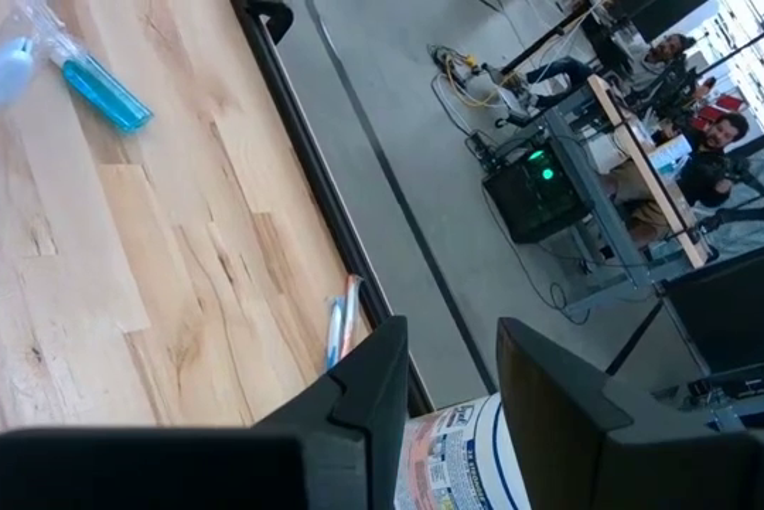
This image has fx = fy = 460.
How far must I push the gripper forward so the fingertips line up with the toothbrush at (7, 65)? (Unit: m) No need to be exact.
0.11 metres
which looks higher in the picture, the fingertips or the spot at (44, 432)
The fingertips
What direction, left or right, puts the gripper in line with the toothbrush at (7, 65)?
Left
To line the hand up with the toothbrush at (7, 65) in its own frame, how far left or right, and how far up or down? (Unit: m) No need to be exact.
Left by 0.18 metres, up by 0.06 metres
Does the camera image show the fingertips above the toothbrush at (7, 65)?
No
